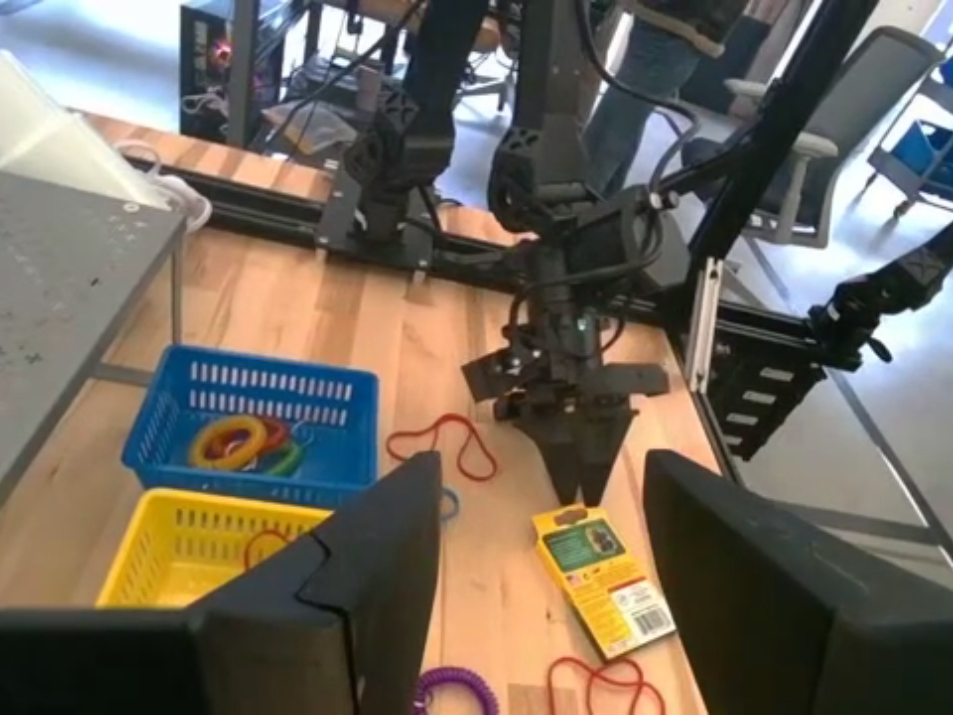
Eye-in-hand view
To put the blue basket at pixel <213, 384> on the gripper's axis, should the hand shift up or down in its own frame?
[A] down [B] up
A
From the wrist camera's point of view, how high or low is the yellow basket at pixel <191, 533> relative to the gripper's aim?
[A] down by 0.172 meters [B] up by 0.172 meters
A
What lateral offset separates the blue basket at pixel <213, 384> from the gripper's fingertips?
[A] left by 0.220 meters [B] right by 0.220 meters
A
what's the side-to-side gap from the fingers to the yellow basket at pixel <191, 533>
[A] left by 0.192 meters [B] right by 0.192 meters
A
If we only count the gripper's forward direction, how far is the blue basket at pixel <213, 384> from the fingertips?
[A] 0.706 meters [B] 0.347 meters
B
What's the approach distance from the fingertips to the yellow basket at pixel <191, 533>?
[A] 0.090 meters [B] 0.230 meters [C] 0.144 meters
B
